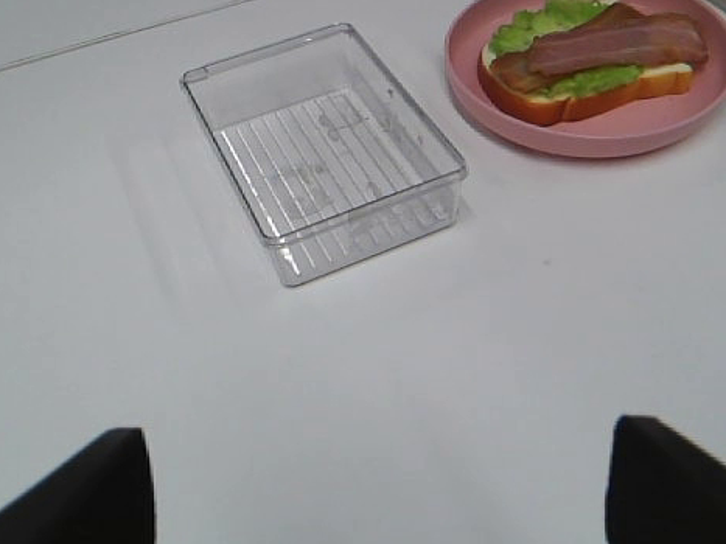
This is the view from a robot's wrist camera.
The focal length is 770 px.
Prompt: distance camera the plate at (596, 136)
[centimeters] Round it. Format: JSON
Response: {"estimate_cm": 51}

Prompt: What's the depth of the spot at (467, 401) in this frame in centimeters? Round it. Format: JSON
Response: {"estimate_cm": 41}

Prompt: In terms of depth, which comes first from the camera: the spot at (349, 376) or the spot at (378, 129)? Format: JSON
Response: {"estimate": "spot at (349, 376)"}

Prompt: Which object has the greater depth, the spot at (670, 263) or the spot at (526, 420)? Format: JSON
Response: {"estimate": "spot at (670, 263)"}

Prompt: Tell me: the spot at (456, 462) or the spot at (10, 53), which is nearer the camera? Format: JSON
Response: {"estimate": "spot at (456, 462)"}

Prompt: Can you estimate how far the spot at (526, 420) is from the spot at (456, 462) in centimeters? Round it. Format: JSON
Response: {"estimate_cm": 4}

